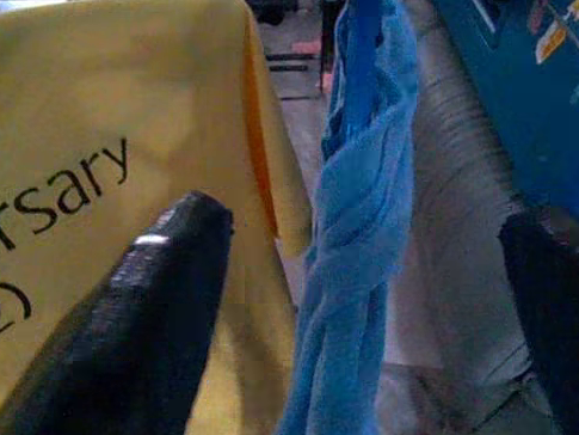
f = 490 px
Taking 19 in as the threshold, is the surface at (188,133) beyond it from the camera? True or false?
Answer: False.
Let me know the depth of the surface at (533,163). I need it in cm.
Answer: 46.5 cm.
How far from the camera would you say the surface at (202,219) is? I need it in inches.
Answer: 3.4 in.
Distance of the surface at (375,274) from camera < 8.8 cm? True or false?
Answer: False.
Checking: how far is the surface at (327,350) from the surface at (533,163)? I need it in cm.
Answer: 42.4 cm.
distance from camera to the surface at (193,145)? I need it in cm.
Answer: 24.6 cm.
